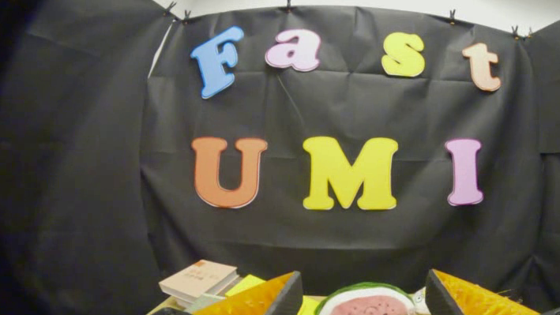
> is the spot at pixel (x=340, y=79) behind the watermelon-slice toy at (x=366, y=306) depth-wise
Yes
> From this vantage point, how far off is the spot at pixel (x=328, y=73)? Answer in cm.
92.2
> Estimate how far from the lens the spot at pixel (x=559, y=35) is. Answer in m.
0.435
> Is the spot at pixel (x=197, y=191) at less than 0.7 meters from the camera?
No
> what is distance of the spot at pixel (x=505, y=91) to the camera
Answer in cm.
71.7
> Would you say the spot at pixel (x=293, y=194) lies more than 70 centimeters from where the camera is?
Yes
